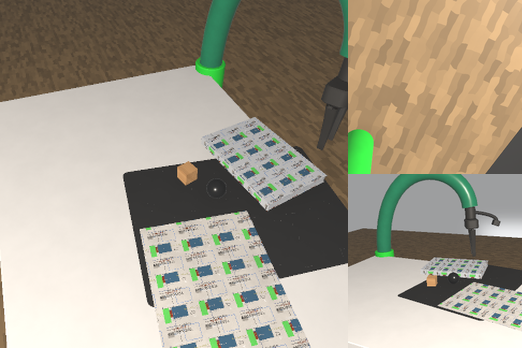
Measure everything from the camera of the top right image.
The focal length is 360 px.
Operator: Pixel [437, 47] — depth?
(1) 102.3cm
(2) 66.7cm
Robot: (1)
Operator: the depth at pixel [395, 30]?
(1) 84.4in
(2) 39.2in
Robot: (2)
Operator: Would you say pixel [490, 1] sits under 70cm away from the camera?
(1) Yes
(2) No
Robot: (2)
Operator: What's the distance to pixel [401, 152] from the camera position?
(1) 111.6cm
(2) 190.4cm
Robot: (1)
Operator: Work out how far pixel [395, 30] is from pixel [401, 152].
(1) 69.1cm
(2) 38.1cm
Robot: (2)
